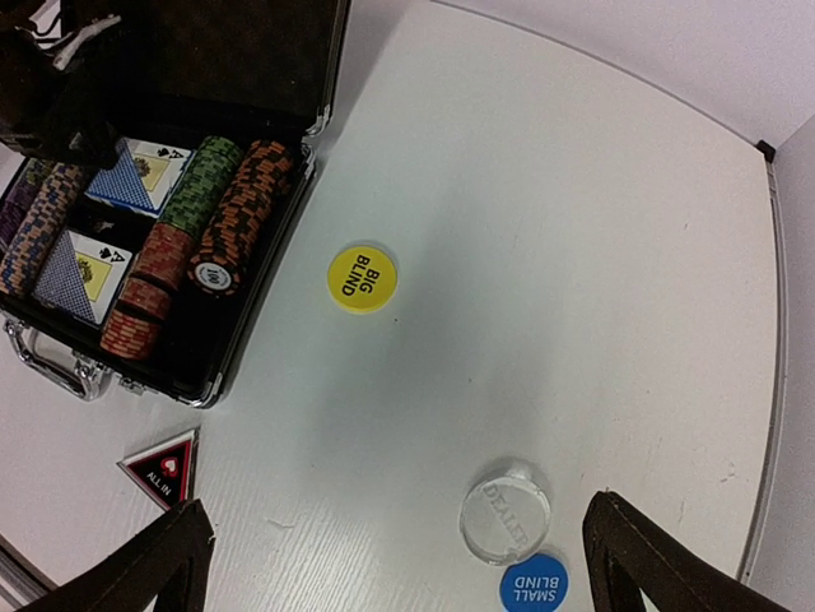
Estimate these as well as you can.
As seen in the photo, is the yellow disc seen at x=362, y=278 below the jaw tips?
no
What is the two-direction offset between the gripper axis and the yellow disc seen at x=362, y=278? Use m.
left by 0.023m, down by 0.034m
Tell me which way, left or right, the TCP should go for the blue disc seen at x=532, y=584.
right
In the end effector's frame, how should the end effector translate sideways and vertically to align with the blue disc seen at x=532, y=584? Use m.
right by 0.094m, down by 0.193m
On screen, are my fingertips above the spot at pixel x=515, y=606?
yes
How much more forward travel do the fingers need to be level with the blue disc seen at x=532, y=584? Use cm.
7.8cm
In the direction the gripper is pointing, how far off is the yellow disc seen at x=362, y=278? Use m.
0.231m
